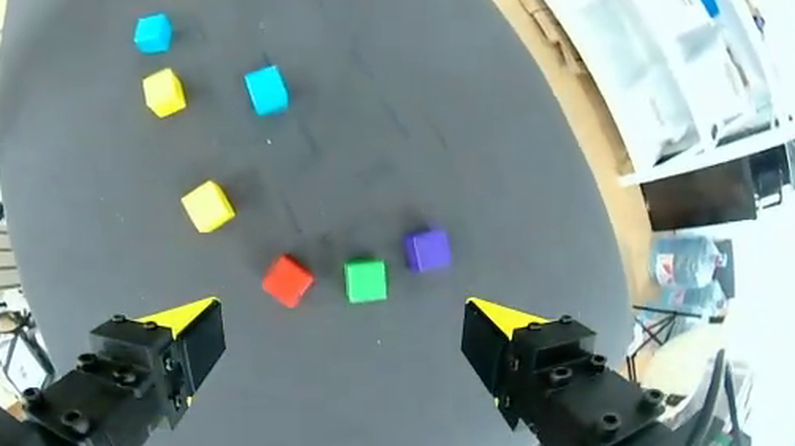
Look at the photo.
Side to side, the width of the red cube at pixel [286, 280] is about 32mm.
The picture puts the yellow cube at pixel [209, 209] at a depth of 250mm.
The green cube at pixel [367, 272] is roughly 33mm across.
